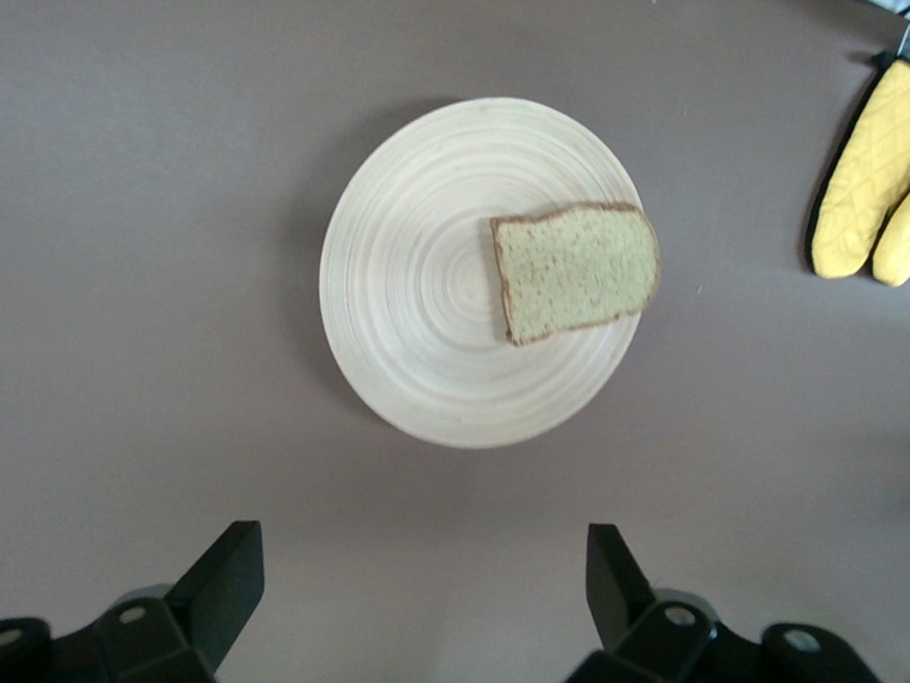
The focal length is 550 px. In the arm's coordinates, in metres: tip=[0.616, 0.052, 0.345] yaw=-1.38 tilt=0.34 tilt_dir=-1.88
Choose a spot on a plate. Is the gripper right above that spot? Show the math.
Plate: at (414, 299)
Spot straight below the gripper: (335, 338)
Offset right in the picture ≈ 0.073 m
Offset up in the picture ≈ 0.023 m
Picture right, in the arm's axes = (cos(yaw), sin(yaw)) = (cos(-1.38), sin(-1.38)) = (0.190, -0.982)
Picture up, in the arm's axes = (-sin(yaw), cos(yaw)) = (0.982, 0.190)
Move = offset right * picture right + offset up * picture up = 0.073 * (0.190, -0.982) + 0.023 * (0.982, 0.190) = (0.036, -0.067) m
Target = tip + move = (0.616, 0.052) + (0.036, -0.067) = (0.652, -0.015) m
Distance to move = sqrt(0.036^2 + (-0.067)^2) = 0.076 m
Lined up (within 0.02 m)? 0.076 >= 0.02, so no
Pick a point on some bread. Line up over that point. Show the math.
Bread: at (575, 269)
Spot straight below the gripper: (335, 338)
Offset right in the picture ≈ 0.214 m
Offset up in the picture ≈ 0.044 m
Picture right, in the arm's axes = (cos(yaw), sin(yaw)) = (cos(-1.38), sin(-1.38)) = (0.190, -0.982)
Picture up, in the arm's axes = (-sin(yaw), cos(yaw)) = (0.982, 0.190)
Move = offset right * picture right + offset up * picture up = 0.214 * (0.190, -0.982) + 0.044 * (0.982, 0.190) = (0.084, -0.202) m
Target = tip + move = (0.616, 0.052) + (0.084, -0.202) = (0.700, -0.150) m
Distance to move = sqrt(0.084^2 + (-0.202)^2) = 0.219 m
Lined up already (within 0.02 m)? 0.219 >= 0.02, so no
